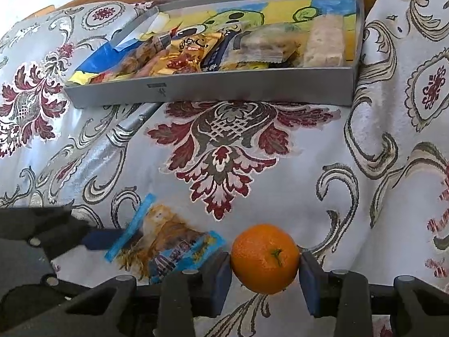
### What depth direction, closer to the camera or farther from it, takes the snack packet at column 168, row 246 to the orange at column 265, row 257?
Closer

### Which direction, right or left, gets the snack packet over to the orange at column 265, row 257?
Right

### The gripper's maximum opening is 0.062 m. Is the orange at column 265, row 257 too wide to go between the fingers? Reply YES or NO.
NO

